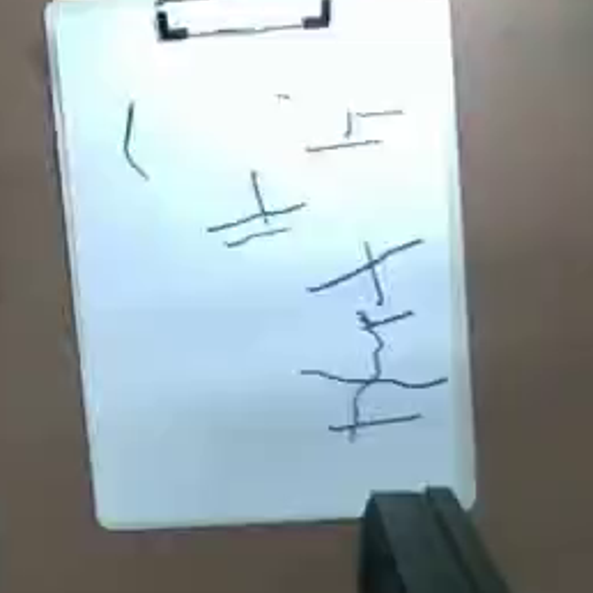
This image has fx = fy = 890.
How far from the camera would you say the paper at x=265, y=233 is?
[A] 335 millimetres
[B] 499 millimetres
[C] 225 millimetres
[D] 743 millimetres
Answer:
[B] 499 millimetres
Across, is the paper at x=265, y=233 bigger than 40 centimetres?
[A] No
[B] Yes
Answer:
[A] No
